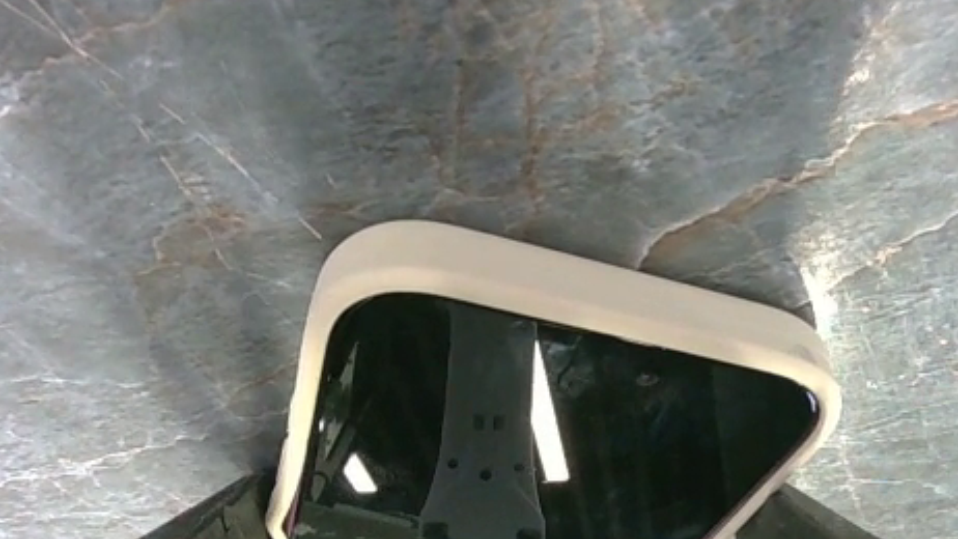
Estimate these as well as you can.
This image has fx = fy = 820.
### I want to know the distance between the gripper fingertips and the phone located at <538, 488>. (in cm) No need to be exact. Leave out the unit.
2

